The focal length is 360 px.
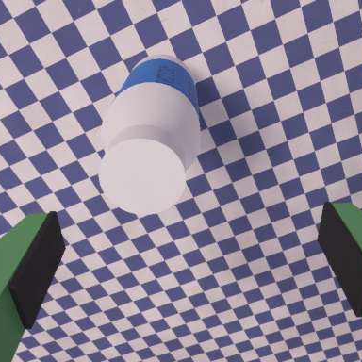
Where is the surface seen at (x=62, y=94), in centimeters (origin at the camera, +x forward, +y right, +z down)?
(23.0, -7.5, -5.5)

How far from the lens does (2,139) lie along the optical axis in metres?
0.245

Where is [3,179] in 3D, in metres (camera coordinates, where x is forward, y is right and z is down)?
(0.260, -0.127, -0.001)

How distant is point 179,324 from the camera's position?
1.090ft

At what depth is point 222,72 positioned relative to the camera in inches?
8.72

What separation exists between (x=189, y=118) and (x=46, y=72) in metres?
0.122

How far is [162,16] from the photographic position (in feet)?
0.679

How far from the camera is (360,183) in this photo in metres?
0.258

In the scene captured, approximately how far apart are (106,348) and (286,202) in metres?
0.226

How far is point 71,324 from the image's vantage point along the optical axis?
1.095ft

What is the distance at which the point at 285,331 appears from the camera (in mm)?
336

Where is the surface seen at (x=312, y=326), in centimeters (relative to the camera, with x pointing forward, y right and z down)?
(33.3, 12.3, 13.6)

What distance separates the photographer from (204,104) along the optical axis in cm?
23.1

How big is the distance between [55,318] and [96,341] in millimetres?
46

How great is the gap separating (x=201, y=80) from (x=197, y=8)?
0.041m

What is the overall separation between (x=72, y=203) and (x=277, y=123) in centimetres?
15.9

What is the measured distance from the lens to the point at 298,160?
0.821 feet
